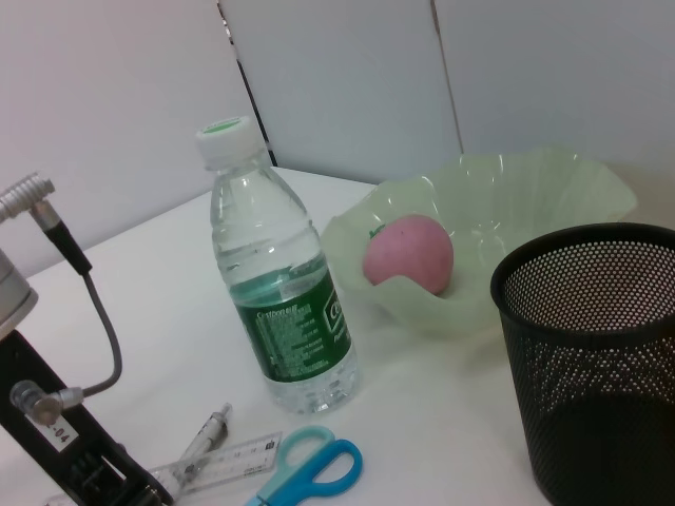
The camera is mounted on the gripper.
Measured in 3D, the distance from the blue scissors at (308, 470) to the ruler at (227, 462) is 5.7 cm.
The distance between the lens and the ruler at (227, 462) is 37.1 cm.
The photo places the pink peach at (410, 254) at a depth of 43.6 cm.
Along the camera's viewing axis, the bottle at (276, 276) is 34.8 cm out.
The spot at pixel (30, 319) and the pen at (203, 439) are 35.1 cm apart.
